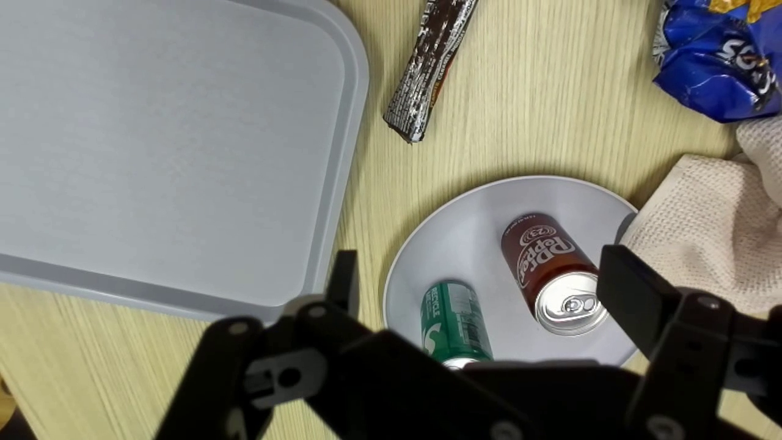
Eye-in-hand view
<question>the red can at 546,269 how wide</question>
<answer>5.2 cm</answer>
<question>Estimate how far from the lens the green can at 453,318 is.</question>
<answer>37.1 cm</answer>
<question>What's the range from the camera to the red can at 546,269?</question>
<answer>31.5 cm</answer>
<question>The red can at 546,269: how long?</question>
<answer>10.9 cm</answer>
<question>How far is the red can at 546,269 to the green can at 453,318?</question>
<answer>9.4 cm</answer>
